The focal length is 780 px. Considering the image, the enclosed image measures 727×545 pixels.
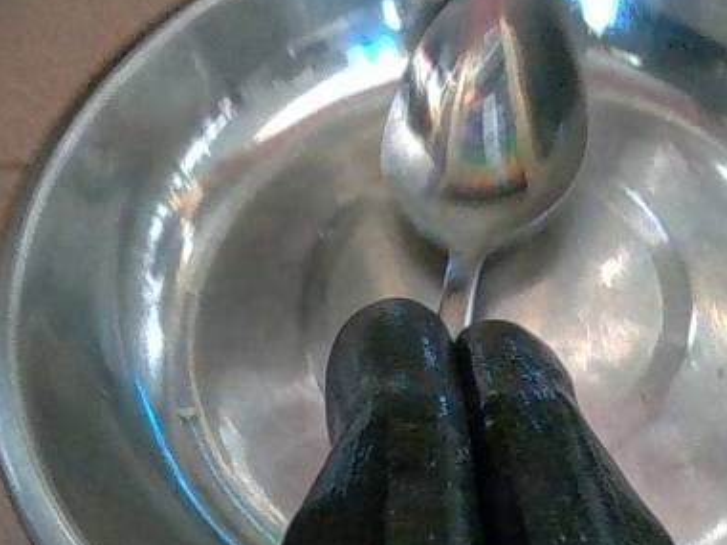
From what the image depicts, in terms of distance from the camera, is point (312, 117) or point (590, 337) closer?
point (590, 337)

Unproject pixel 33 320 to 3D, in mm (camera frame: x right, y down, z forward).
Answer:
(-55, 8, 131)

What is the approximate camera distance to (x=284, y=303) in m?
0.157

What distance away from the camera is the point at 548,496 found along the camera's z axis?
0.063 meters

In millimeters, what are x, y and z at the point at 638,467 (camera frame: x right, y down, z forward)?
(47, 33, 128)

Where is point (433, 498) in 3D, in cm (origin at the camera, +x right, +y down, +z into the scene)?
(0.6, 1.8, 6.2)

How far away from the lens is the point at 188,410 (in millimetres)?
144

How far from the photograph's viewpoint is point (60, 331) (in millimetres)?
136

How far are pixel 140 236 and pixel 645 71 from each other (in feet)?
0.375

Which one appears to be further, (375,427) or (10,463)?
(10,463)

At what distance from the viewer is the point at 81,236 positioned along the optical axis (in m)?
0.145

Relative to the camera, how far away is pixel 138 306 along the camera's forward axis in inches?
5.99

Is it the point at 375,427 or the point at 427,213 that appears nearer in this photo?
the point at 375,427

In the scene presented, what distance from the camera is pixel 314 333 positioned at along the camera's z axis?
0.153 metres

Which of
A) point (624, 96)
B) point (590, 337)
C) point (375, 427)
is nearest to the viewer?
point (375, 427)

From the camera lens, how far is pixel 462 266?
15.9 centimetres

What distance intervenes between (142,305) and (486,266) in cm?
7.0

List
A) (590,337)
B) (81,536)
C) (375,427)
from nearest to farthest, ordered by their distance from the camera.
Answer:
1. (375,427)
2. (81,536)
3. (590,337)

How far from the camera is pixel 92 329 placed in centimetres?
14.2

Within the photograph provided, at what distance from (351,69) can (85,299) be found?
0.258ft

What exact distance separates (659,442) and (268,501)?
0.069 metres

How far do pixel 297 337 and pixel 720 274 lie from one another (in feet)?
0.273

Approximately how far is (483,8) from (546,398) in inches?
3.84
